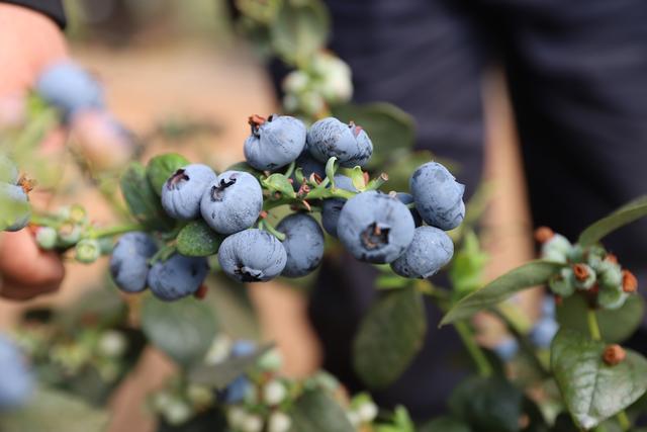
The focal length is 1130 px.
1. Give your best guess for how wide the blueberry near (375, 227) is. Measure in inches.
approx. 0.7 in
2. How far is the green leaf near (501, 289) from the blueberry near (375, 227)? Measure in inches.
approx. 2.2 in
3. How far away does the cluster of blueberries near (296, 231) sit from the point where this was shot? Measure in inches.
approx. 10.6 in
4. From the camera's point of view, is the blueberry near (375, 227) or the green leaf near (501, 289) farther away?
the green leaf
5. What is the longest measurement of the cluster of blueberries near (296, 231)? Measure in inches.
approx. 3.2 in
